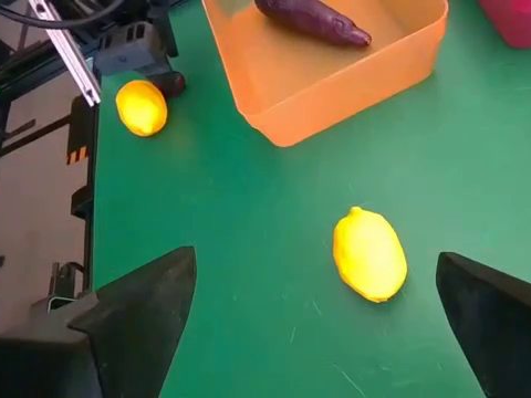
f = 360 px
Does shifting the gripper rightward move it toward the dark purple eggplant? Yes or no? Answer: yes
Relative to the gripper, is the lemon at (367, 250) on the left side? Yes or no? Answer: no
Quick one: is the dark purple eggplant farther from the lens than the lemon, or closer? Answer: farther
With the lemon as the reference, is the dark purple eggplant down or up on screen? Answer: up
